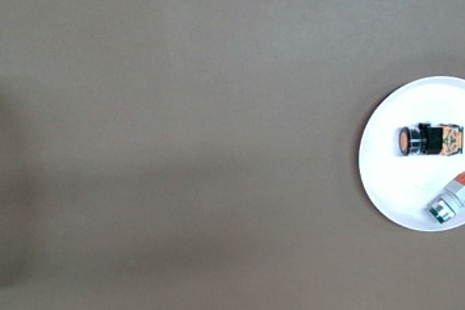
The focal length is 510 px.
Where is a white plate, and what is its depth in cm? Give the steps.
Pixel: (402, 184)
Endpoints: (436, 76), (436, 230)
Size in the image = 230 - 76 = 154 px
Real size ≈ 18.3 cm
Distance = focal length × real size / size in the image = 510 × 18.3 / 154 = 60.6 cm
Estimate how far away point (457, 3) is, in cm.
57.9
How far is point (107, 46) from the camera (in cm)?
57.7
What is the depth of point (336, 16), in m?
0.579
